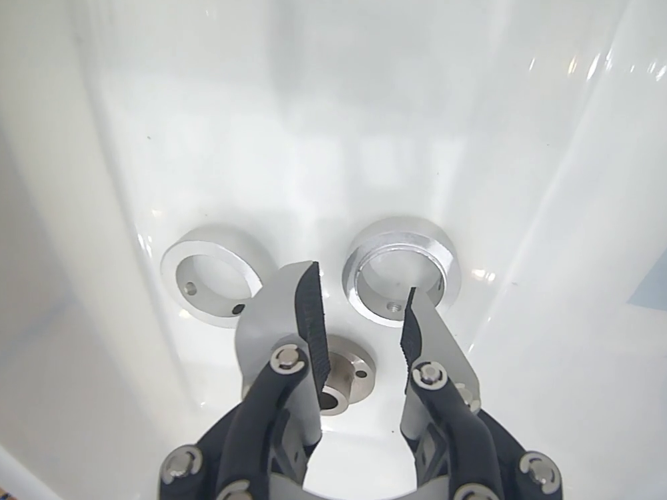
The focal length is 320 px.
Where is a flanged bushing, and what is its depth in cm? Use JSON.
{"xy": [352, 377], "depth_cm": 17.9}
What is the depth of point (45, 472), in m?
0.131
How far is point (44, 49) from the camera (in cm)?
10.4
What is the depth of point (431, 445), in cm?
8.0
